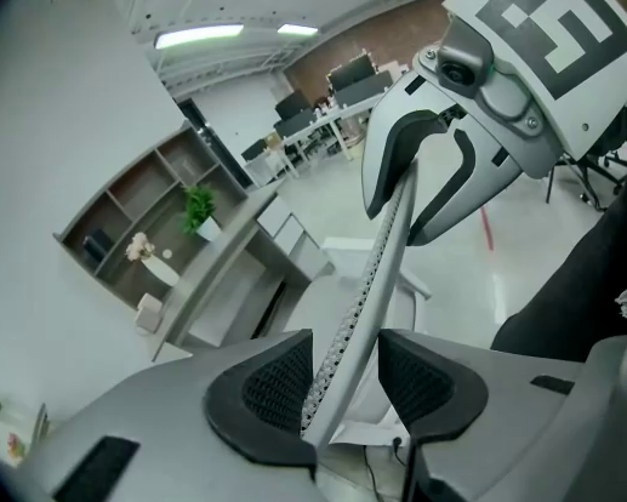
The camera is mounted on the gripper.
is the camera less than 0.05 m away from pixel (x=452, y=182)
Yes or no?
no
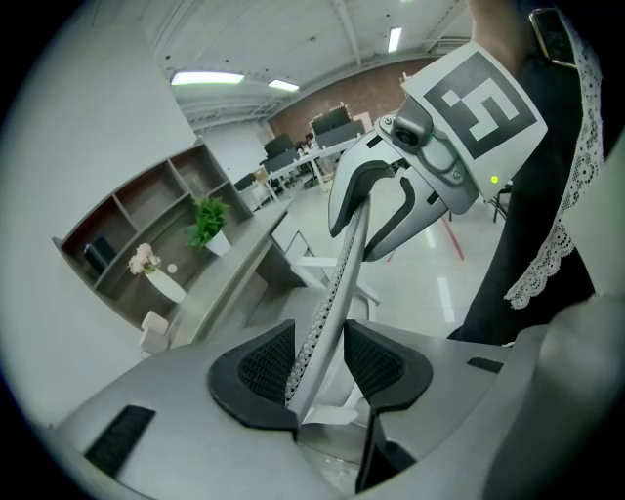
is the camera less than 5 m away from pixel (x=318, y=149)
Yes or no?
yes
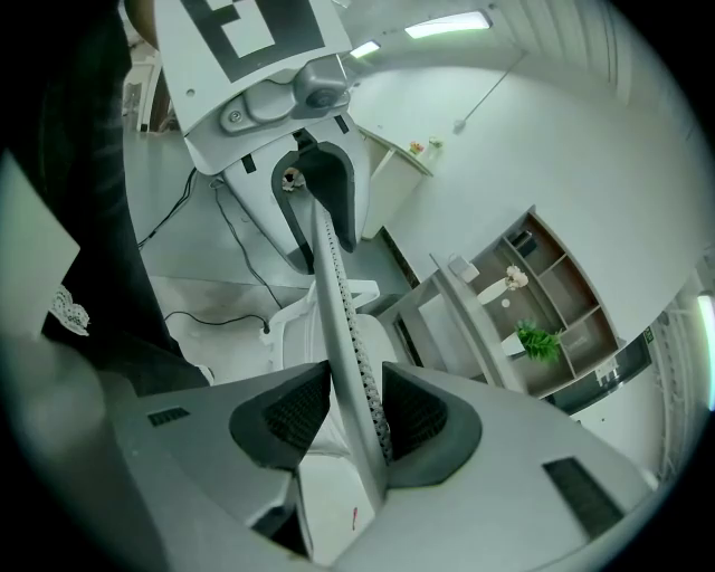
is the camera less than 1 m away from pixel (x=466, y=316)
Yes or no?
yes
